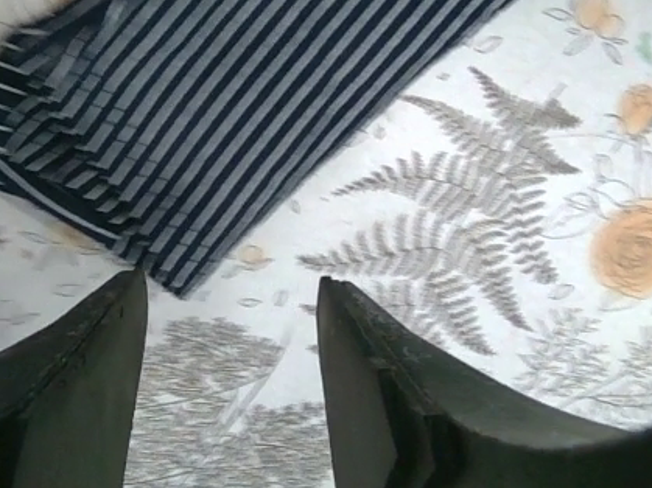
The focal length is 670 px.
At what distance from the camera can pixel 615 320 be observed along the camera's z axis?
298mm

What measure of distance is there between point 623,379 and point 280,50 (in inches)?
8.03

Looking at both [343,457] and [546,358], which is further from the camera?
[546,358]

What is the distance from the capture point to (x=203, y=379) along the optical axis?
0.264 m

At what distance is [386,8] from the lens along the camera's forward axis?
0.773 ft

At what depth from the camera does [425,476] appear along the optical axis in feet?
0.224

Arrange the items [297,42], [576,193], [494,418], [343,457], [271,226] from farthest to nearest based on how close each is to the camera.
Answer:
[576,193] > [271,226] > [297,42] > [343,457] > [494,418]

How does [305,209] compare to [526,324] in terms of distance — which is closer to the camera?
[305,209]

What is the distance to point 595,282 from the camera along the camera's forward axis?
291mm

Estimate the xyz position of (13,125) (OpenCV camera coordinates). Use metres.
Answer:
(-0.109, -0.041, 0.219)

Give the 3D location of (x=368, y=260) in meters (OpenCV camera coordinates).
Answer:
(0.015, 0.006, 0.266)

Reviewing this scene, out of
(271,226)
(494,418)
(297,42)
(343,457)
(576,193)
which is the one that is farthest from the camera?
(576,193)

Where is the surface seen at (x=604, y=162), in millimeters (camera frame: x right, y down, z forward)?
(108, -33, 277)

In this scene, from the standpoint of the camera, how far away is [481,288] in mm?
280

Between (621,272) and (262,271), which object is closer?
(262,271)

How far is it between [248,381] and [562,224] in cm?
14.0

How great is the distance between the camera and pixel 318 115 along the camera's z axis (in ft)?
0.794

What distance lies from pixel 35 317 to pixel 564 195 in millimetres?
211

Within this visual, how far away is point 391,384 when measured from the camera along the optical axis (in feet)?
0.287

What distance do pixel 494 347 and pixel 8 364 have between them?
0.759ft

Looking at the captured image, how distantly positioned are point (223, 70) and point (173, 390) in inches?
4.96

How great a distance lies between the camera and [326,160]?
9.83 inches

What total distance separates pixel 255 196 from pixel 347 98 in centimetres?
4.9
